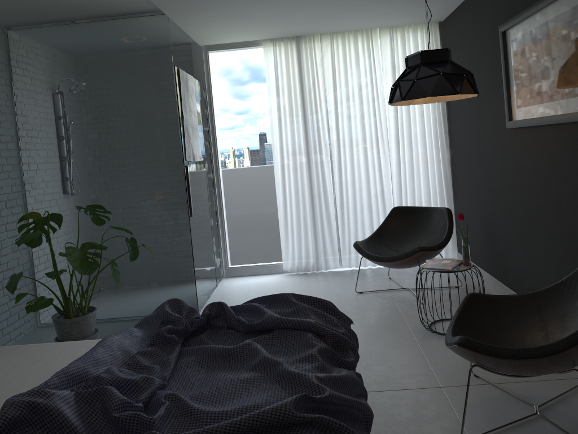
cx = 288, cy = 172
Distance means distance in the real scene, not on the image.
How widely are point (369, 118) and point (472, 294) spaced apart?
280 cm

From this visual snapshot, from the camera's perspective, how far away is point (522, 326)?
2517 mm

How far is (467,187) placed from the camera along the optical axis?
4705 millimetres

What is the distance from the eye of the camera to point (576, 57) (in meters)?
2.62

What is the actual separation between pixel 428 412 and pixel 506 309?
67 centimetres

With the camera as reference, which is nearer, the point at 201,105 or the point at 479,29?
the point at 479,29

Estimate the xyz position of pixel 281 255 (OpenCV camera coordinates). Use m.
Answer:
(-0.08, 0.90, 5.45)

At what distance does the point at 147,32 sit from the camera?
4144 mm

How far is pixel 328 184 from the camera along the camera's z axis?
5279mm

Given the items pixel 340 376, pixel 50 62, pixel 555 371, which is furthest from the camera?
pixel 50 62

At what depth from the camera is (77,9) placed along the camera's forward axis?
3881 mm

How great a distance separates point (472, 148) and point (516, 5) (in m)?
1.46

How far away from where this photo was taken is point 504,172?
148 inches

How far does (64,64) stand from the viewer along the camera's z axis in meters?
4.19

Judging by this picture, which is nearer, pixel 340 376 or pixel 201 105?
pixel 340 376

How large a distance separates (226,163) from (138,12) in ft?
6.24

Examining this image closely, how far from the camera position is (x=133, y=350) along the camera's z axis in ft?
6.78

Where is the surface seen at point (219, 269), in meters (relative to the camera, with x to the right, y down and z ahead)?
(-0.74, 1.03, 5.26)

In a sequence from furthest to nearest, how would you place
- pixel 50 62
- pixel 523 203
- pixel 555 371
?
1. pixel 50 62
2. pixel 523 203
3. pixel 555 371

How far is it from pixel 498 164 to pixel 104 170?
321 centimetres

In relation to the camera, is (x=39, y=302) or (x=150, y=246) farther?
(x=150, y=246)

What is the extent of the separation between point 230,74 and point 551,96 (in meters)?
3.34

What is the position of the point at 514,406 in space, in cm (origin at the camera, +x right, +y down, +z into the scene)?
(108, 112, 239)
